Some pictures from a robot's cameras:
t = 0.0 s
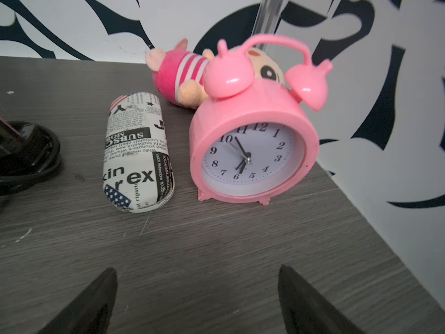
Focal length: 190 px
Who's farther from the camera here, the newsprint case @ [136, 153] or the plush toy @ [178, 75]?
That would be the plush toy.

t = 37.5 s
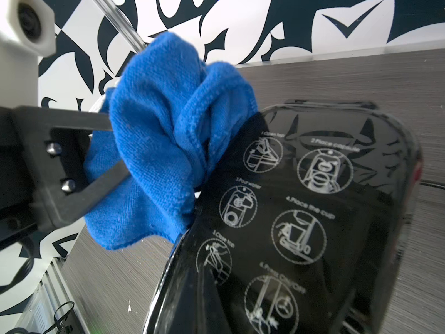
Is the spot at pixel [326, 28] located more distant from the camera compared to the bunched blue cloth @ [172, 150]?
yes

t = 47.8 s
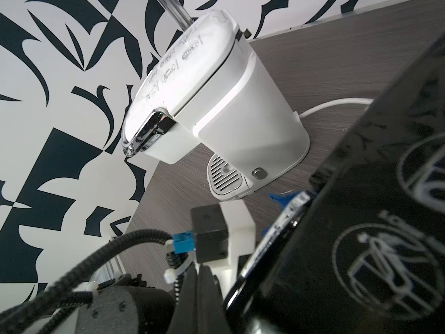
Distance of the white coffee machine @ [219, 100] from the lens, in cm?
Estimated at 20.5 cm.

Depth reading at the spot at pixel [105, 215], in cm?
I'd say 60.8 cm.

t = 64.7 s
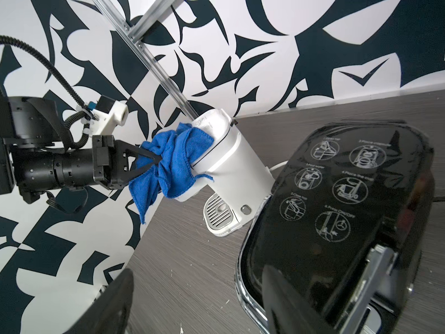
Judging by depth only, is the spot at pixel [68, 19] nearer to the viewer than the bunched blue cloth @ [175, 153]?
no

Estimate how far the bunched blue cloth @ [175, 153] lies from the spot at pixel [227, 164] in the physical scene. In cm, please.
Roughly 9.6 cm.

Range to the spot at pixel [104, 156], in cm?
Looks like 24.7 cm.

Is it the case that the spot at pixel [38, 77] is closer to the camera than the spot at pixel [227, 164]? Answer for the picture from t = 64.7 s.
no

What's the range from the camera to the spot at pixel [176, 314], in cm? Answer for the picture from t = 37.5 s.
Its depth is about 6.0 cm.

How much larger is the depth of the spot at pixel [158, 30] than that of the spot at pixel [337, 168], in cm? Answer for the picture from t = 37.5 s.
Around 47.0 cm, I think.

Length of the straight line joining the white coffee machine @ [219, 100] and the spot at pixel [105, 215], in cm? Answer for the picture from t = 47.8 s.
61.2 cm or so.

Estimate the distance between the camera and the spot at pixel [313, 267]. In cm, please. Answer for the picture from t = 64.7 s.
Roughly 14.7 cm.

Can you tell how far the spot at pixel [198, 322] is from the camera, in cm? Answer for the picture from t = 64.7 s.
Roughly 40.0 cm from the viewpoint.

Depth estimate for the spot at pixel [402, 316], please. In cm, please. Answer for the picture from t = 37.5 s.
About 23.3 cm from the camera.

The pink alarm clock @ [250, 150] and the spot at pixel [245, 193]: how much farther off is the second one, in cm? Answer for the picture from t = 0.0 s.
Roughly 2.6 cm.

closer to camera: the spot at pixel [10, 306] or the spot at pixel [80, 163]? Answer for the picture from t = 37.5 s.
The closer one is the spot at pixel [80, 163].

